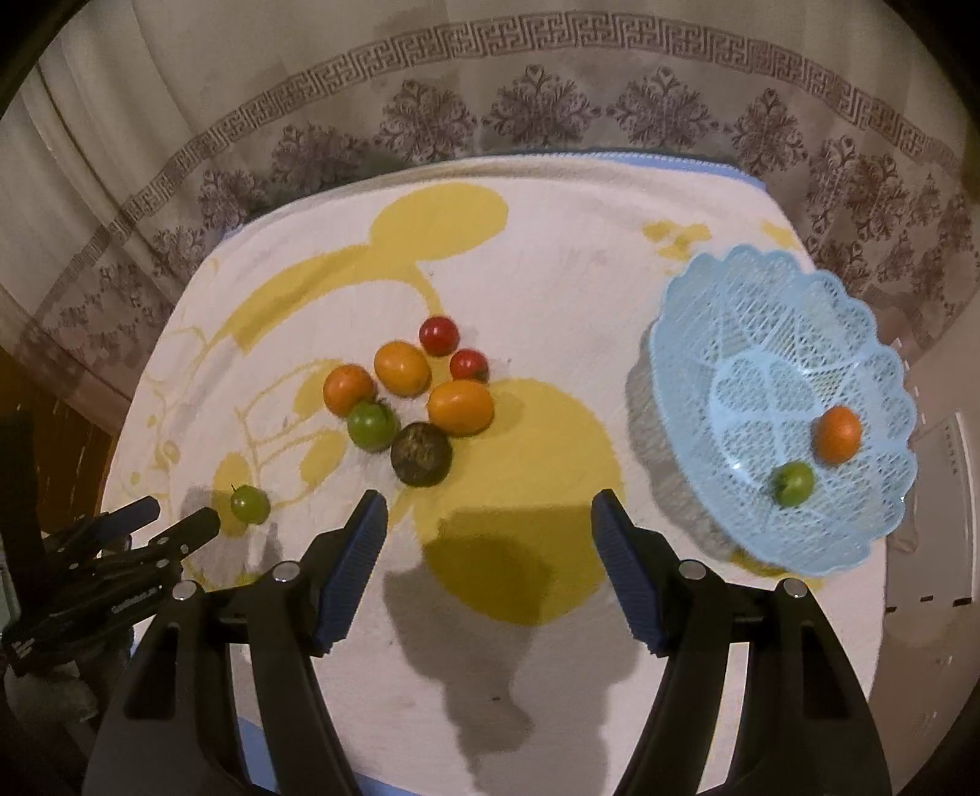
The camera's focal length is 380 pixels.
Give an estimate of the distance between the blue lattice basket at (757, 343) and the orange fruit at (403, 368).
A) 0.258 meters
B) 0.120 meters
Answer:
A)
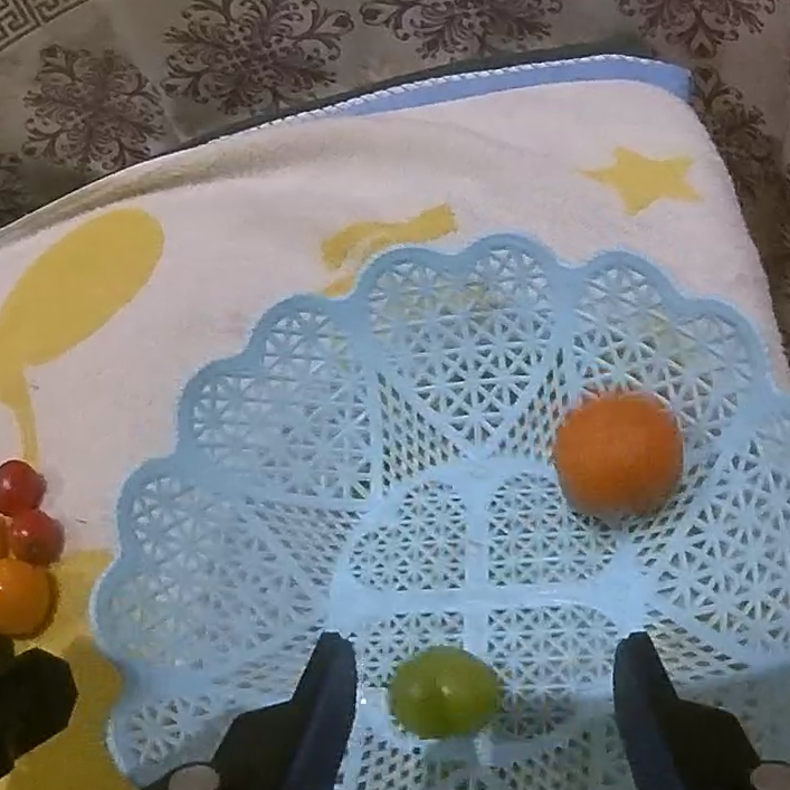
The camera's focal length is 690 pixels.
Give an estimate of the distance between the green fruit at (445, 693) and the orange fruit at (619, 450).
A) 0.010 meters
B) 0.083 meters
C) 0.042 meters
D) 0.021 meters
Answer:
B)
